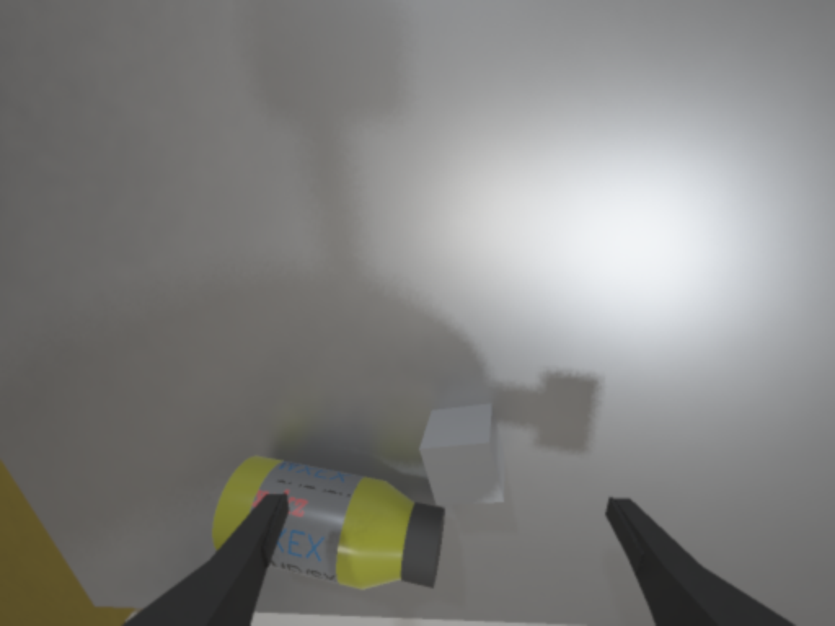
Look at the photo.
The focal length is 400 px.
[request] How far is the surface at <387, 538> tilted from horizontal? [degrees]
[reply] 50
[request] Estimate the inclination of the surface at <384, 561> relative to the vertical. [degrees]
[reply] 61
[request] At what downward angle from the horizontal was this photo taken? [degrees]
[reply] 67
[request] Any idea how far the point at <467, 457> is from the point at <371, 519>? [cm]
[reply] 5
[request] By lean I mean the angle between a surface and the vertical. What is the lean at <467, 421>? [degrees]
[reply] 0
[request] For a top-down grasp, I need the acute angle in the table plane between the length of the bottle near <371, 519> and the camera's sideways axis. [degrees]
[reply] 3
